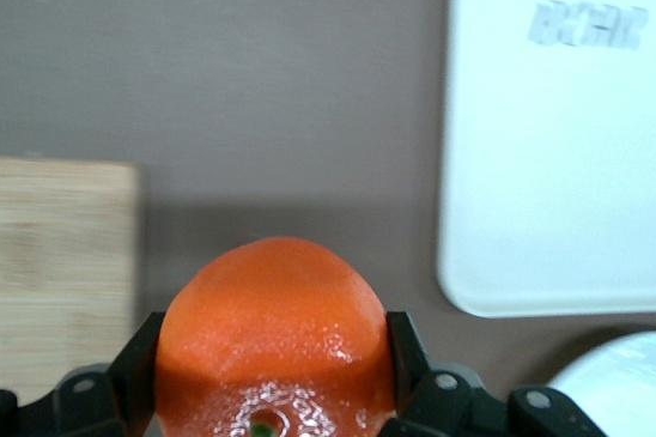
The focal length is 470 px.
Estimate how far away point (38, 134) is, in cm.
26.1
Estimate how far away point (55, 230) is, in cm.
25.3
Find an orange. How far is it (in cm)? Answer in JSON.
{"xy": [273, 344], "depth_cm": 12.1}
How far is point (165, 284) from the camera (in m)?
0.276
